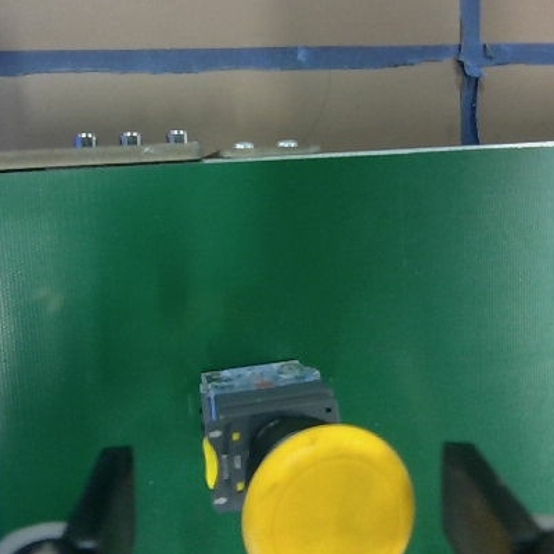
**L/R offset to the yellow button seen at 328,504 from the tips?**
Measured sideways from the fingers, the position of the yellow button seen at 328,504 is 0.8cm to the right.

